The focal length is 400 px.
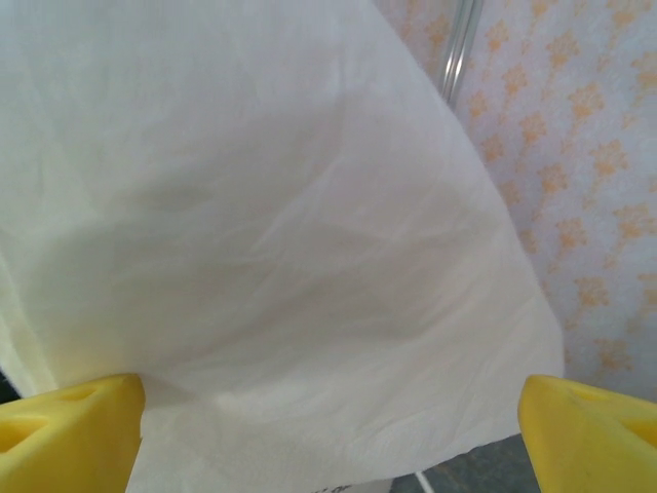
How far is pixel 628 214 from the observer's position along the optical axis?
547mm

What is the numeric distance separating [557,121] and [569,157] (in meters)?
0.061

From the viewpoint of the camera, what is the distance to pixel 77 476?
0.231 feet

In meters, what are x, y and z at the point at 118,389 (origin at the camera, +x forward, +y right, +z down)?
(0.083, -0.044, 0.030)

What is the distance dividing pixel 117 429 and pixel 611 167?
66.6 centimetres

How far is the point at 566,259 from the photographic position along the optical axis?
2.101ft

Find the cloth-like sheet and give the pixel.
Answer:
(266, 226)

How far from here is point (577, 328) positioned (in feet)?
2.073

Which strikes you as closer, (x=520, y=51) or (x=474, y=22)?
(x=520, y=51)

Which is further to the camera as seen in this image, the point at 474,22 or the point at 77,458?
the point at 474,22

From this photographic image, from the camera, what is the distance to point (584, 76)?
0.581 metres

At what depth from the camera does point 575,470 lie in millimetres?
74

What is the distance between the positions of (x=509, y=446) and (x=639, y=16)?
0.590m

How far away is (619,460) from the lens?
6.3 centimetres

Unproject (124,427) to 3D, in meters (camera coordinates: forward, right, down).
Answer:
(0.085, -0.045, 0.040)

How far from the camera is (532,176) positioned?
68.4cm

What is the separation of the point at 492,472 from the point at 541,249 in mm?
364

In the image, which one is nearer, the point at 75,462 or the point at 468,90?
the point at 75,462
